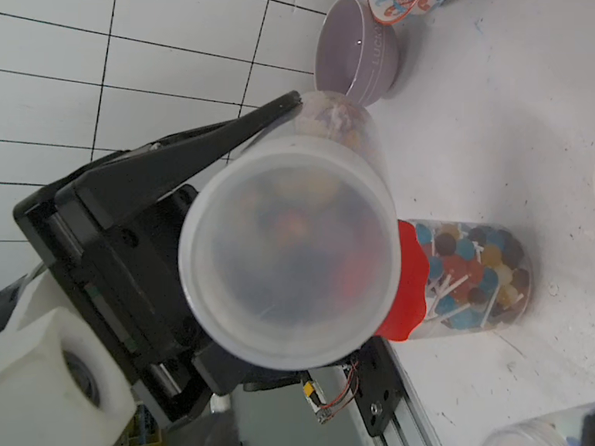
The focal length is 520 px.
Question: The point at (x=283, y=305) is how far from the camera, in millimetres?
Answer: It's roughly 138 mm from the lens.

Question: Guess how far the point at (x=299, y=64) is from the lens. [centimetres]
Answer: It's 71.9 cm away.

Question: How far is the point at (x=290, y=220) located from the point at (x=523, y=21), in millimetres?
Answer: Just about 328 mm.

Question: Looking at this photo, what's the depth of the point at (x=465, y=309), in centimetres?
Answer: 33.9 cm, roughly.

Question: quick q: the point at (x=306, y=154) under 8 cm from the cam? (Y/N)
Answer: N.

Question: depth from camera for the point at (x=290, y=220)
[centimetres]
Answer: It's about 13.3 cm away.

